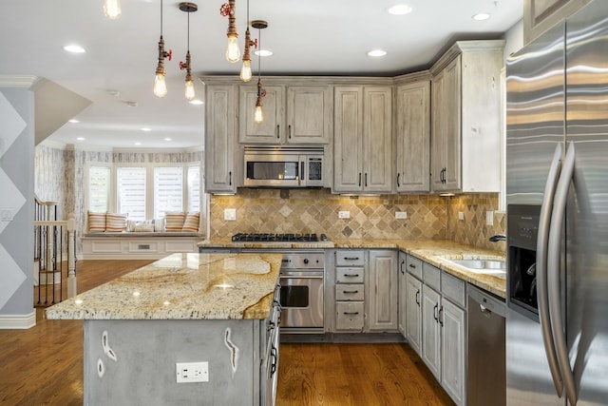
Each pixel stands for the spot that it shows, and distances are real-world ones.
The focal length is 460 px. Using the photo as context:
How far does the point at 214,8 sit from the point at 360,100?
186cm

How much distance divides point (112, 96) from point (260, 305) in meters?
4.68

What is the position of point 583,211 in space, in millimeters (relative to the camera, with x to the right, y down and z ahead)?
(759, 23, 1248)

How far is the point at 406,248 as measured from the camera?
385 cm

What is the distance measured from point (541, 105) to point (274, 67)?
314 cm

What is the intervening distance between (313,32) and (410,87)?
1286 millimetres

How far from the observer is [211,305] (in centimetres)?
172

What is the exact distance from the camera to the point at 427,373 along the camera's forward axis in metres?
3.49

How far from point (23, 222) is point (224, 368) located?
392 cm

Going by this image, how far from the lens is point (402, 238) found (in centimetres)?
479

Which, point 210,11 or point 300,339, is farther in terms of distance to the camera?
point 300,339

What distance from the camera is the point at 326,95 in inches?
176

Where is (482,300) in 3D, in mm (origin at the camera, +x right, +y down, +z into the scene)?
(886, 487, 2289)

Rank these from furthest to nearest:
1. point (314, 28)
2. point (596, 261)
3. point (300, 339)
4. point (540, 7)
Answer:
point (300, 339)
point (314, 28)
point (540, 7)
point (596, 261)

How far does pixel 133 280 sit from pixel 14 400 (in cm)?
158

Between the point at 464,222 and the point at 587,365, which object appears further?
the point at 464,222

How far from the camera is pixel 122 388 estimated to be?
1718 mm

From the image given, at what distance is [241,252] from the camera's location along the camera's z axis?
4098mm

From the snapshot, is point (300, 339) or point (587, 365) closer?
point (587, 365)

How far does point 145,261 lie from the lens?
968cm

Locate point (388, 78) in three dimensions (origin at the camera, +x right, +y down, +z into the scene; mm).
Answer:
(816, -1208, 4465)

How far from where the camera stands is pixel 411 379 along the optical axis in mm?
3352

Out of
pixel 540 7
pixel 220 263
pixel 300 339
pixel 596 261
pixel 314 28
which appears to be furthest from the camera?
pixel 300 339
